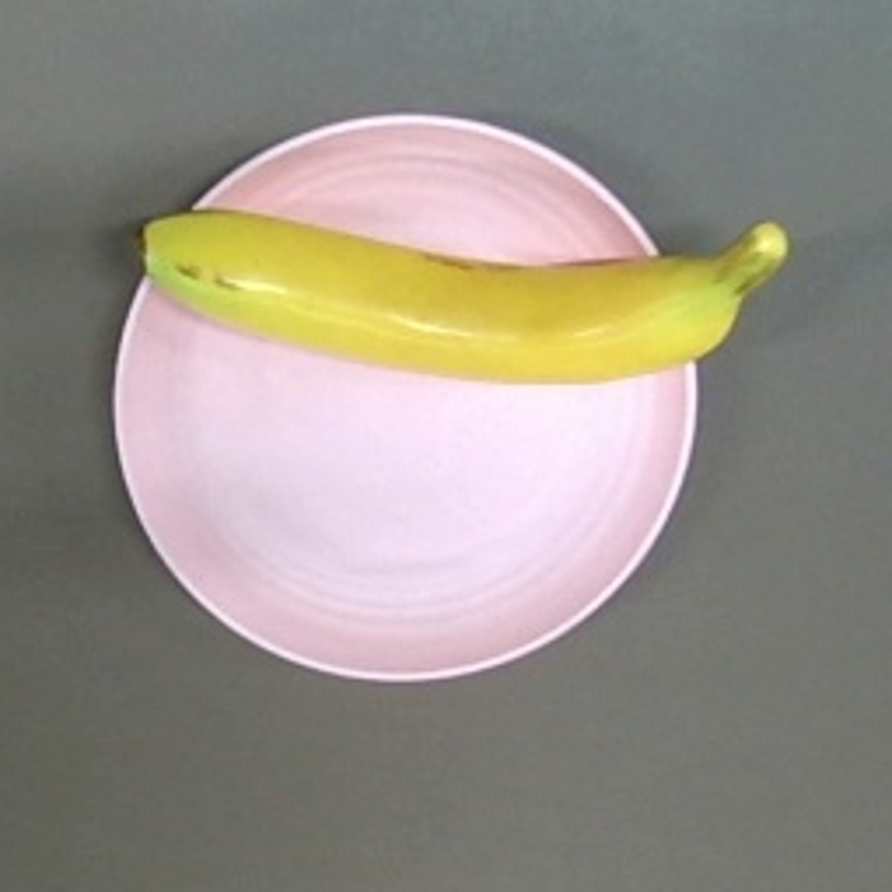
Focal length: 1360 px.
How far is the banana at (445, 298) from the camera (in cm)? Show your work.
Physical span ~ 17.6 cm
Endpoints: (164, 291), (738, 306)
Apparent span = sqrt((738 - 164)**2 + (306 - 291)**2) = 574 px
Distance from the camera = focal length * physical span / apparent span = 1360 * 17.6 / 574 = 41.7 cm
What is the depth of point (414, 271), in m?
0.432
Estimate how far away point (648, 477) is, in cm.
47.2
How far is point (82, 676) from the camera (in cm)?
51.9
